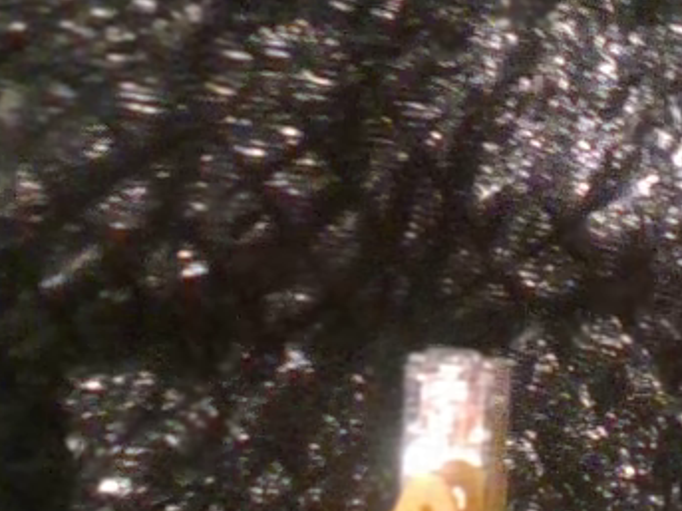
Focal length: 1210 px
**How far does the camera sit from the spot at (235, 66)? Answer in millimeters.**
137

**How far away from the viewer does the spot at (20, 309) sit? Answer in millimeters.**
142

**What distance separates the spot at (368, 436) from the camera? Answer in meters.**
0.148

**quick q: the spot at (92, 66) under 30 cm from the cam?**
yes

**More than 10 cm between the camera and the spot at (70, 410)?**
yes

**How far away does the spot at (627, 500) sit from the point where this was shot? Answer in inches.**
6.0

